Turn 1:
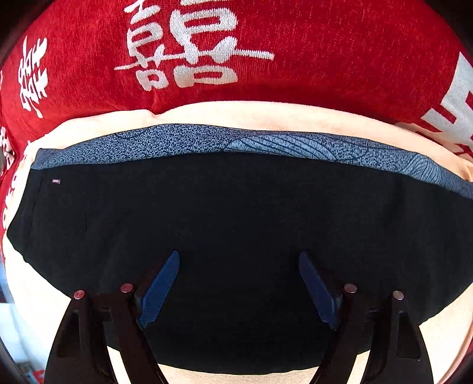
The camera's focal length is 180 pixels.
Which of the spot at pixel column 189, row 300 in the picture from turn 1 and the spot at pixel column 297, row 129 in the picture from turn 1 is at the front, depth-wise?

It looks like the spot at pixel column 189, row 300 in the picture from turn 1 is nearer.

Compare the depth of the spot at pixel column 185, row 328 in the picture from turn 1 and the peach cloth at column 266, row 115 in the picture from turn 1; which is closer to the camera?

Should be the spot at pixel column 185, row 328 in the picture from turn 1.

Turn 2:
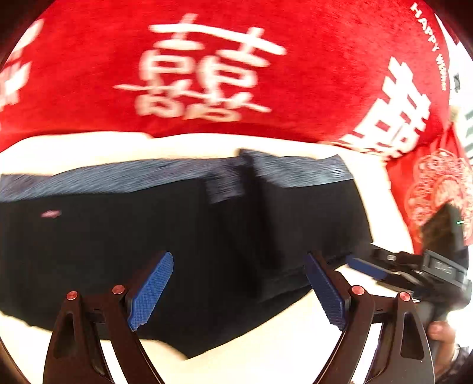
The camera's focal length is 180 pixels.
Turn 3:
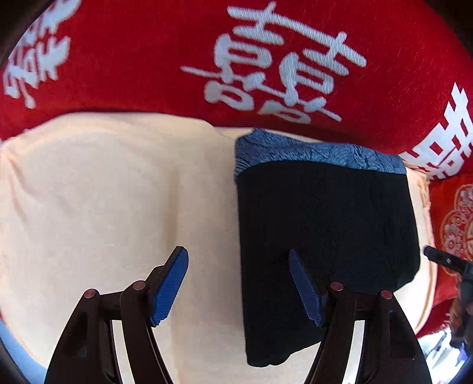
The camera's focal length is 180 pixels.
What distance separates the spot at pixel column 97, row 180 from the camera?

19.8 cm or so.

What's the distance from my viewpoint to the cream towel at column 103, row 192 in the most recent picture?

The cream towel at column 103, row 192 in the most recent picture sits about 19.8 cm away.

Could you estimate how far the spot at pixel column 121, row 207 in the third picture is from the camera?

Its depth is about 20.0 cm.

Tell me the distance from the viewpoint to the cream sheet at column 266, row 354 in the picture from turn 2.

The cream sheet at column 266, row 354 in the picture from turn 2 sits about 21.3 cm away.

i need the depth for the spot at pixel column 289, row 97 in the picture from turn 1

The spot at pixel column 289, row 97 in the picture from turn 1 sits about 15.5 cm away.

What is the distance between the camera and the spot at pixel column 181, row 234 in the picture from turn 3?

I'd say 21.2 cm.

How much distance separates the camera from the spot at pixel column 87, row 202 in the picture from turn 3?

The spot at pixel column 87, row 202 in the picture from turn 3 sits about 19.0 cm away.

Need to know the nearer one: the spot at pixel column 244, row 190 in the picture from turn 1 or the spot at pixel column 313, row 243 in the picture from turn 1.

The spot at pixel column 313, row 243 in the picture from turn 1 is closer.

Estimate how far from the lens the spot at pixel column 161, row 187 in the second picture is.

The spot at pixel column 161, row 187 in the second picture sits about 23.5 cm away.

